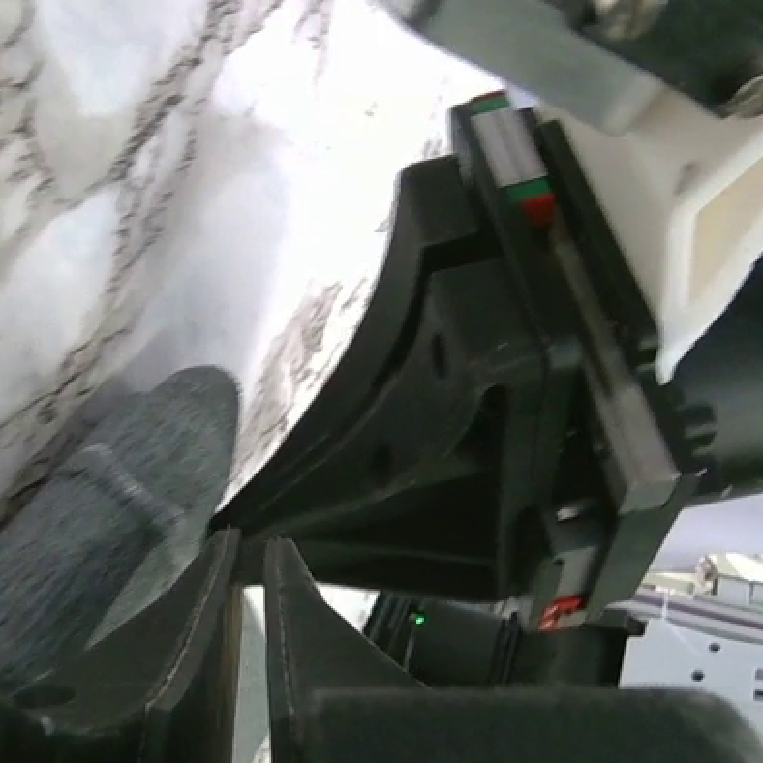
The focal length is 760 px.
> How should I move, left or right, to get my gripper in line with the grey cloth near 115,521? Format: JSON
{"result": "left"}
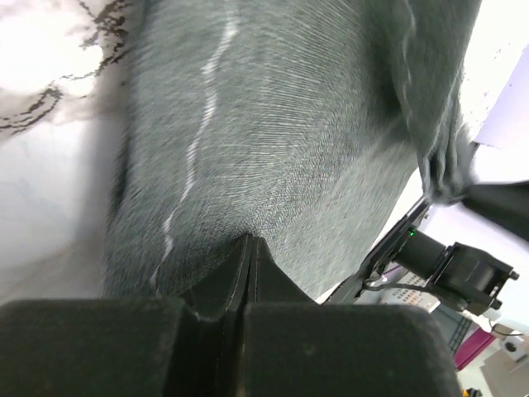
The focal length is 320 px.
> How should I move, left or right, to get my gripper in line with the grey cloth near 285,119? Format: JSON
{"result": "right"}
